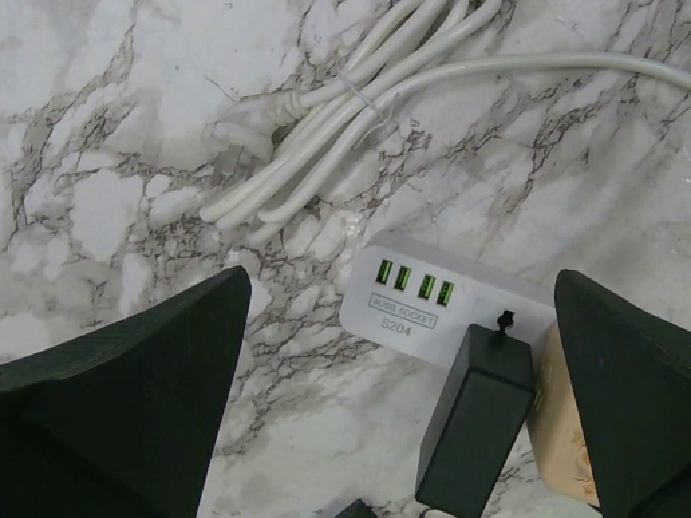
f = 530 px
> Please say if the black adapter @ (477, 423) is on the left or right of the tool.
right
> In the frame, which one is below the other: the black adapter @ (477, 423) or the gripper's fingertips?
the black adapter @ (477, 423)
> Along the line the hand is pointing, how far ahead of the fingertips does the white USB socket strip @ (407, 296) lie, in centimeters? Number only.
5.3
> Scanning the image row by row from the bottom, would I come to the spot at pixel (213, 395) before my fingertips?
yes
